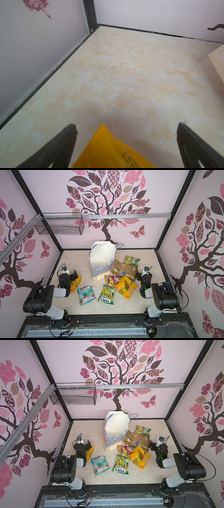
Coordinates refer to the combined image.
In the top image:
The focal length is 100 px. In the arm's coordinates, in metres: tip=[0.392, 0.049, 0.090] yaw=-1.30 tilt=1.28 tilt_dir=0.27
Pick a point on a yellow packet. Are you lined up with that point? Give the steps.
Yellow packet: pixel (112, 151)
Going straight down, the gripper lands at: (123, 152)
Error right in the image ~ -0.011 m
Error up in the image ~ -0.011 m
Image right, in the arm's axes = (cos(yaw), sin(yaw)) = (cos(-1.30), sin(-1.30)) = (0.267, -0.964)
Image up, in the arm's axes = (-sin(yaw), cos(yaw)) = (0.964, 0.267)
Move = error right * image right + error up * image up = -0.011 * (0.267, -0.964) + (-0.011) * (0.964, 0.267) = (-0.014, 0.008) m
Target = tip + move = (0.392, 0.049) + (-0.014, 0.008) = (0.378, 0.057) m
Distance to move = sqrt((-0.014)**2 + 0.008**2) = 0.016 m
Lined up (within 0.02 m)? 0.016 < 0.02, so yes
